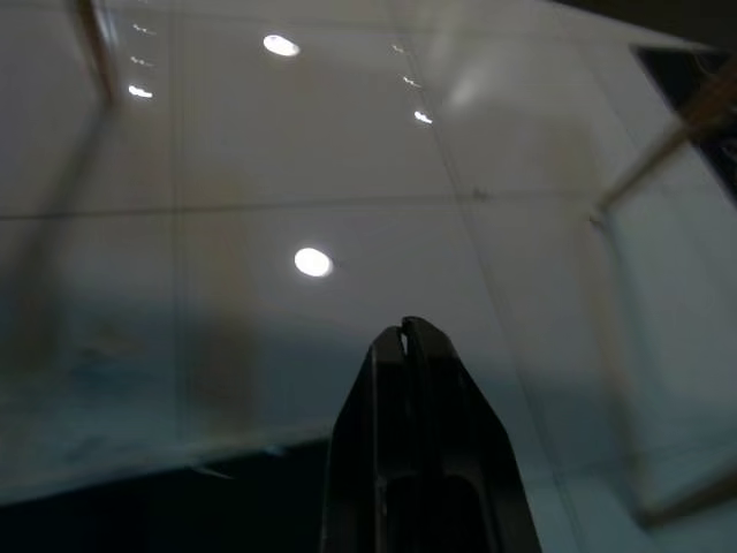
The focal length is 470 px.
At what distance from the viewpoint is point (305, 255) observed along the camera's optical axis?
930 millimetres

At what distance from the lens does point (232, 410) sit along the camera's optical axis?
78.6 cm

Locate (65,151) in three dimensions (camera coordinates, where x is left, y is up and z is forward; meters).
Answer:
(0.597, 0.236, 0.917)

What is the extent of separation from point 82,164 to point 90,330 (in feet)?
1.105

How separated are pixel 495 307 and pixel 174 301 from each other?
0.622 m

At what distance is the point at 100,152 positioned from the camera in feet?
3.062

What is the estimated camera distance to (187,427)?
76.7 centimetres

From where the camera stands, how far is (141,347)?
31.71 inches

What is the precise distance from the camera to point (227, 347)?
82.5 centimetres

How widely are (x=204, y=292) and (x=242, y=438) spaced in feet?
0.874

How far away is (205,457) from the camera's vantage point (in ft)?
2.471

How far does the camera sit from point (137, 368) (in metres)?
0.793

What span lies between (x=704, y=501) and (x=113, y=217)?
1103mm

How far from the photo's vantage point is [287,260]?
3.002 ft

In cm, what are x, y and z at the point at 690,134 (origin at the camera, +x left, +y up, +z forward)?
(-58.8, 25.6, 87.5)

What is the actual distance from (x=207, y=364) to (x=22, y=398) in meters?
0.288

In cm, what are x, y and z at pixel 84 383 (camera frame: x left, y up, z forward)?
(47.3, -18.1, 77.7)

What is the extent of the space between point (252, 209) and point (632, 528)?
92.0cm
